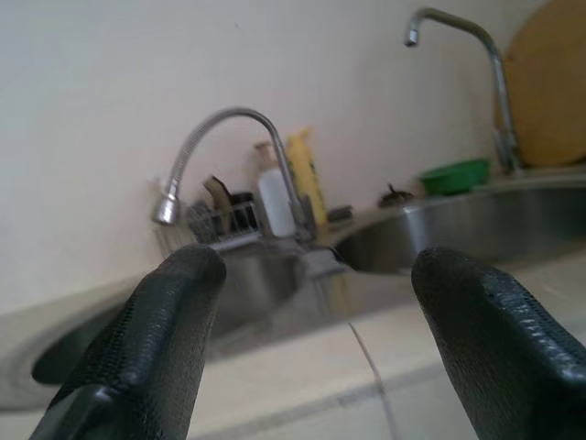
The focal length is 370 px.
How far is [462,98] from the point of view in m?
0.80

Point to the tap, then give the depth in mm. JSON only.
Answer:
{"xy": [189, 145], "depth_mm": 567}

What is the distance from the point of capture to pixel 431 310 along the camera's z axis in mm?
94

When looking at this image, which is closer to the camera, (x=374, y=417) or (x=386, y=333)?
(x=374, y=417)

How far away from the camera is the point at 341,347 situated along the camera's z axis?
26.3cm

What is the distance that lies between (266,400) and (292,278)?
37.8 centimetres

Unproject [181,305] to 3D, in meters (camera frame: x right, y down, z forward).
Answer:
(-0.021, 0.016, 0.071)

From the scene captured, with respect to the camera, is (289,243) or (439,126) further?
(439,126)

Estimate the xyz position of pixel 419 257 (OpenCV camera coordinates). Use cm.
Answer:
(3.5, 1.1, 10.5)

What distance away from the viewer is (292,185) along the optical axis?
0.67 meters

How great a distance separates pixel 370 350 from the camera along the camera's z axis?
0.816 ft

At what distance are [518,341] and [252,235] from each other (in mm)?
671

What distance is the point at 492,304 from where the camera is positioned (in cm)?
6.9

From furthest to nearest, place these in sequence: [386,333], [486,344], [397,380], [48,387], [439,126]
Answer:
[439,126] > [48,387] > [386,333] > [397,380] > [486,344]

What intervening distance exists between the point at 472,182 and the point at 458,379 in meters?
0.70

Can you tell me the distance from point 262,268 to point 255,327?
1.049 ft

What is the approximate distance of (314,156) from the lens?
2.569 feet

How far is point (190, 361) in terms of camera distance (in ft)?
0.25
